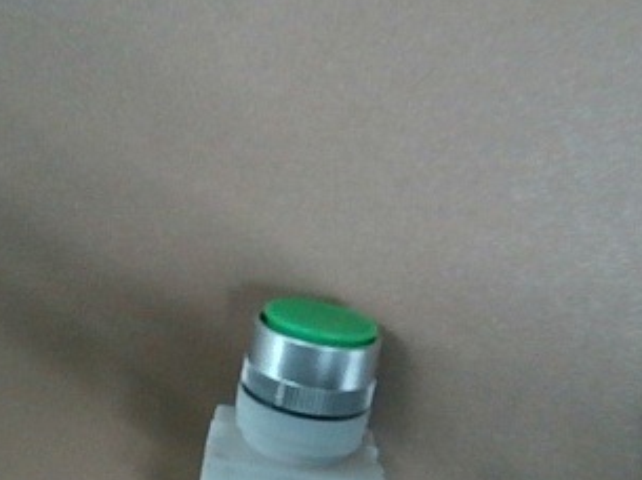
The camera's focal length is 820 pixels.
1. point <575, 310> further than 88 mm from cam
yes
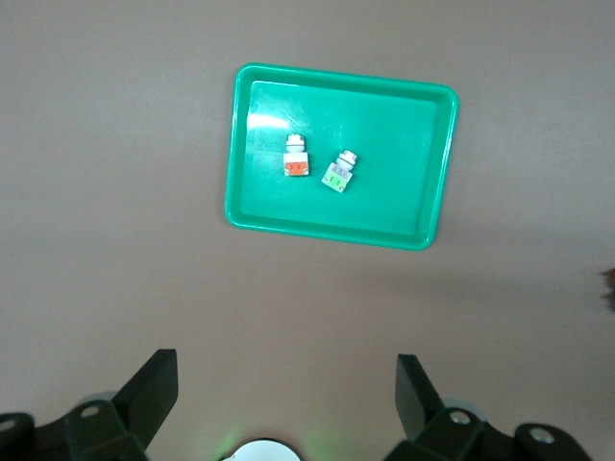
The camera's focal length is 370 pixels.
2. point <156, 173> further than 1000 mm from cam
no
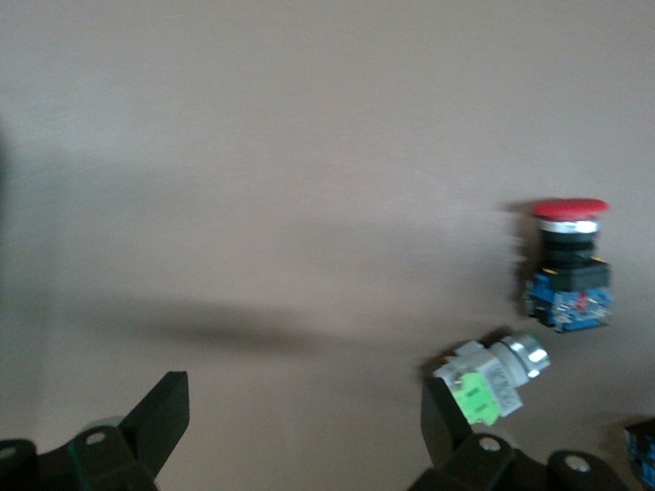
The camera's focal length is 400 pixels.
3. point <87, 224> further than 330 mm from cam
no
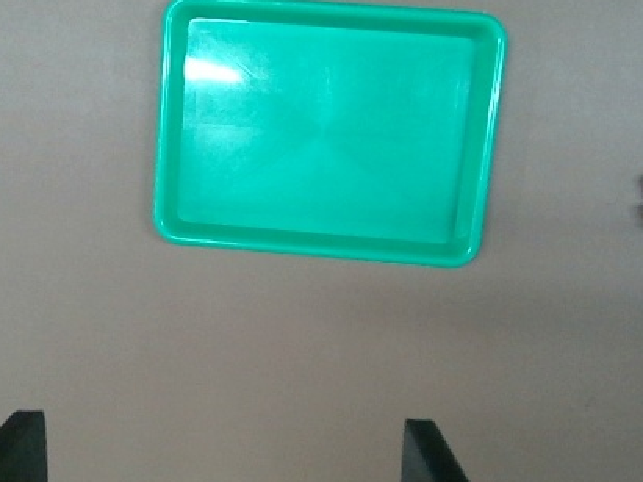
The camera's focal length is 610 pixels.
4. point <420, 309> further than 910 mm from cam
no
